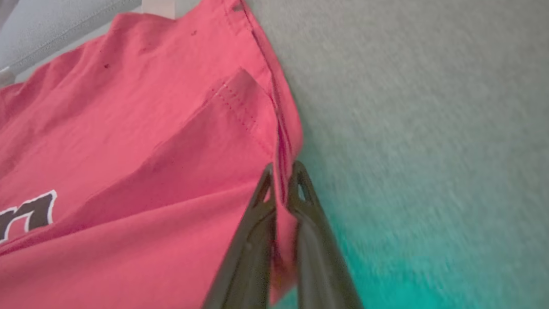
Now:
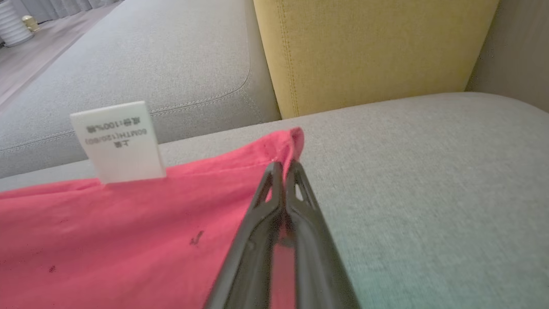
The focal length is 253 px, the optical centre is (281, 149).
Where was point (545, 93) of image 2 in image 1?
out of view
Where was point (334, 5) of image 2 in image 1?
out of view
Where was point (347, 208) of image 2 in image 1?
out of view
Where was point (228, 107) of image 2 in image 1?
out of view
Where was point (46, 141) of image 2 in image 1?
[44, 49]
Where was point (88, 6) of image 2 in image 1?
out of view
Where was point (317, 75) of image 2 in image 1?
out of view
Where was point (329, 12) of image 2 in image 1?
out of view
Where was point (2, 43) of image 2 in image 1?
out of view
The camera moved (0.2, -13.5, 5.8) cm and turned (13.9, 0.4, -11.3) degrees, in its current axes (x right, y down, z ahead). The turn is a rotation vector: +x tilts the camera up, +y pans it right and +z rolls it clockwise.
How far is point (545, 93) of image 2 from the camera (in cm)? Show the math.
Match in image 1: out of view, so can't triangulate
Depth by eye ≈ 29.7 cm
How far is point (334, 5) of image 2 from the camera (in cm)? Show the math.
Match in image 1: out of view, so can't triangulate
Depth by eye ≈ 27.8 cm
